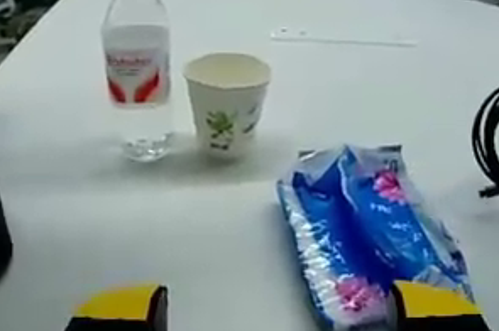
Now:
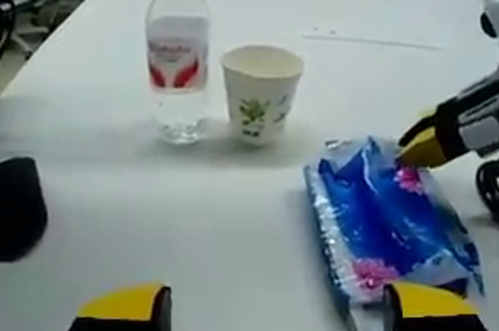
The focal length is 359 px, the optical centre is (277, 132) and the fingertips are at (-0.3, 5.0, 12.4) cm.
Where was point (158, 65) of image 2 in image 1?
[117, 79]
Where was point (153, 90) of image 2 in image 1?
[113, 106]
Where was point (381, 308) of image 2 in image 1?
[370, 325]
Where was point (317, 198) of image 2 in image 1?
[292, 215]
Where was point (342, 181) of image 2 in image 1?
[318, 194]
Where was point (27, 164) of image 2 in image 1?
out of view
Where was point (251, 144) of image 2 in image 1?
[220, 158]
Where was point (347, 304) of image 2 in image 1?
[331, 329]
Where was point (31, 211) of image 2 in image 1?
out of view
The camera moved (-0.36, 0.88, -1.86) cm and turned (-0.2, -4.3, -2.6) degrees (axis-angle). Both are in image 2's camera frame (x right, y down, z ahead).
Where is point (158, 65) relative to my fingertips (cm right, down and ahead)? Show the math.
Same point in image 1: (117, 79)
Lens distortion: too large to triangulate
Estimated depth ≈ 28.3 cm
Right of the camera ≈ -9.9 cm
Down from the camera ≈ -5.6 cm
Offset = (right, down, depth) − fingertips = (-9.9, -5.6, 28.3) − (-0.3, 5.0, 12.4) = (-9.6, -10.6, 15.9) cm
Between the fingers? no
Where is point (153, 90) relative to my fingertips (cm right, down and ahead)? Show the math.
Same point in image 1: (113, 106)
Lens distortion: too large to triangulate
Estimated depth ≈ 30.4 cm
Right of the camera ≈ -11.1 cm
Down from the camera ≈ -3.7 cm
Offset = (right, down, depth) − fingertips = (-11.1, -3.7, 30.4) − (-0.3, 5.0, 12.4) = (-10.8, -8.7, 18.0) cm
Between the fingers? no
